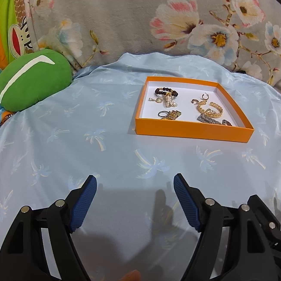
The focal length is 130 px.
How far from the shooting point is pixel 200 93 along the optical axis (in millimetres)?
315

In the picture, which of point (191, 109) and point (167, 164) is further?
point (191, 109)

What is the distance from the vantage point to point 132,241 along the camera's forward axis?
99mm

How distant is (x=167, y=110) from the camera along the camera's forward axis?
0.259 metres

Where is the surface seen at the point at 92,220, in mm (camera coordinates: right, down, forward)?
(-49, 84, 114)

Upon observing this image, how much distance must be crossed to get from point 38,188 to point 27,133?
17.6cm

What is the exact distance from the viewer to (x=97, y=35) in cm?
36.5

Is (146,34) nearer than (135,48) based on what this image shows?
Yes

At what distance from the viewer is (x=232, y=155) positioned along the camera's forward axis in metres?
0.168

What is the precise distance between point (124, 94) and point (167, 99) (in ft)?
0.371

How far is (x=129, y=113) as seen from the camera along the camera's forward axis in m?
0.257

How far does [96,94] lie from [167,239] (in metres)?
0.335

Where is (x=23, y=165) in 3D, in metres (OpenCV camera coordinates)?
(-0.202, 0.045, 0.161)

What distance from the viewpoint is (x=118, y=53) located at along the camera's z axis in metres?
0.434

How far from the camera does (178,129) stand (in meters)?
0.191

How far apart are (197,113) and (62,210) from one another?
0.266 m

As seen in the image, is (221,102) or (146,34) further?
(146,34)
